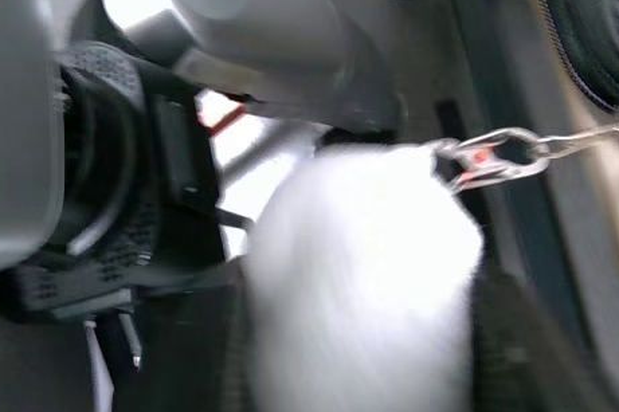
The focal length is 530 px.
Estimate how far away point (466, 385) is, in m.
0.075
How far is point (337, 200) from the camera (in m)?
0.086
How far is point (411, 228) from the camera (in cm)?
8.0
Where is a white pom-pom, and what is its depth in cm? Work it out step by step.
Pixel: (364, 250)
Opposite edges: (251, 306), (468, 324)
Size in the image = sqrt((468 - 251)^2 + (324 - 306)^2) = 218 px
Actual size ≈ 3.3 cm
Depth = focal length * actual size / size in the image = 530 * 3.3 / 218 = 8.0 cm
